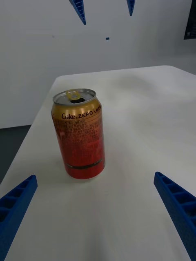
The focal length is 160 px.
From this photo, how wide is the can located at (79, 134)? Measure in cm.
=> Best guess: 6.1 cm.
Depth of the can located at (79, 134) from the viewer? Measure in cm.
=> Somewhere near 19.6 cm.
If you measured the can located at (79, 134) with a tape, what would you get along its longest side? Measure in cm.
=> I'd say 13.0 cm.
